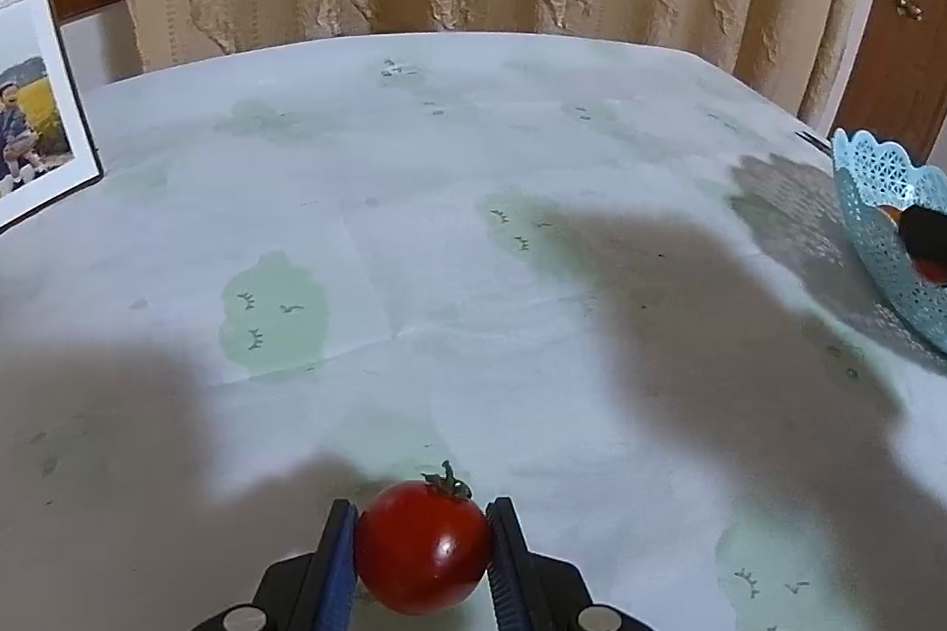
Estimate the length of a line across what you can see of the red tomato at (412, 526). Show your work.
True size ≈ 2.8 cm
Opposite edges: (394, 484), (447, 606)
Size in the image = √((447 - 394)² + (606 - 484)²) = 133 px
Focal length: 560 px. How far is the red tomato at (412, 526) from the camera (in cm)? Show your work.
Distance = focal length · true size / size in the image = 560 · 2.8 / 133 = 11.8 cm
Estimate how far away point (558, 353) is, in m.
0.202
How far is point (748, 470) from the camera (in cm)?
16.9
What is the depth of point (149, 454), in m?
0.168
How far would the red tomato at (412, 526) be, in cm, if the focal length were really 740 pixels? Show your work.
Distance = focal length · true size / size in the image = 740 · 2.8 / 133 = 15.6 cm
